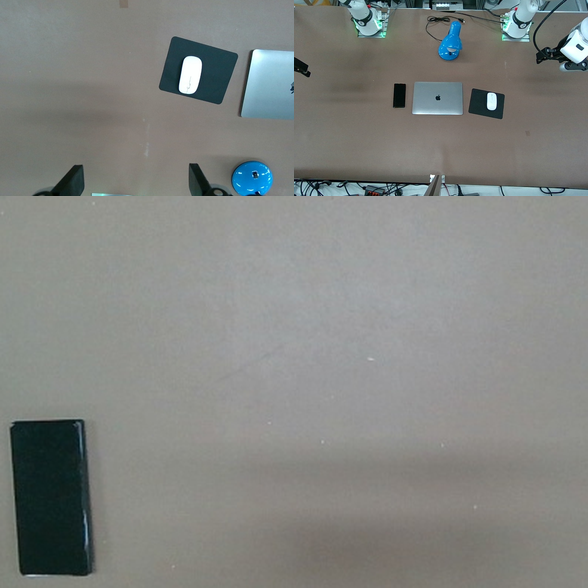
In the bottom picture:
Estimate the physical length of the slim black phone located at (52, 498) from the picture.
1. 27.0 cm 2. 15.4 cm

2

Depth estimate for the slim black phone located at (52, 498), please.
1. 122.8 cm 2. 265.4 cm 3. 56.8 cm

3

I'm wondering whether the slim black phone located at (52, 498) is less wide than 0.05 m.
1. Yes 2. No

2

